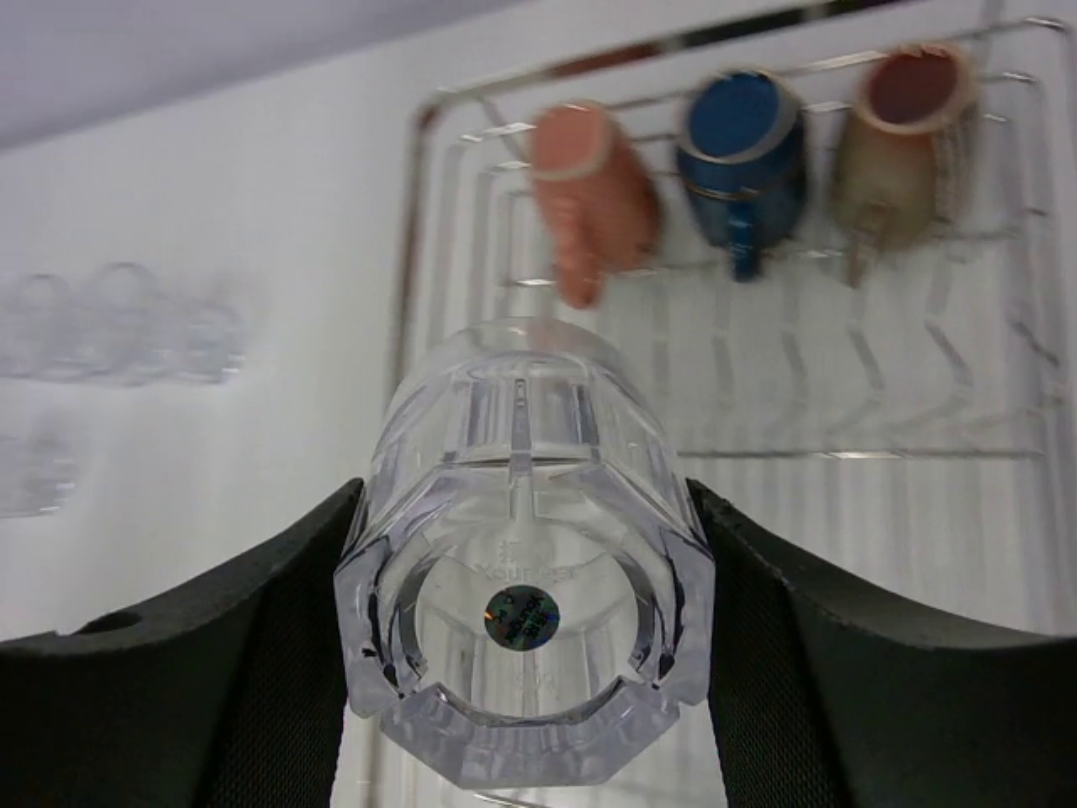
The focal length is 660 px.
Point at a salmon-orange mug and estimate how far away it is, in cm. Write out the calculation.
Position in the image: (593, 199)
Edges: (570, 105), (616, 271)
Size in pixels = √((616 - 570)² + (271 - 105)²) = 172 px
Real size ≈ 8.8 cm
Distance = focal length · real size / size in pixels = 660 · 8.8 / 172 = 33.8 cm
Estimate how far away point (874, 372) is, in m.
0.349
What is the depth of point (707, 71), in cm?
41.9
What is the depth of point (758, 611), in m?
0.097
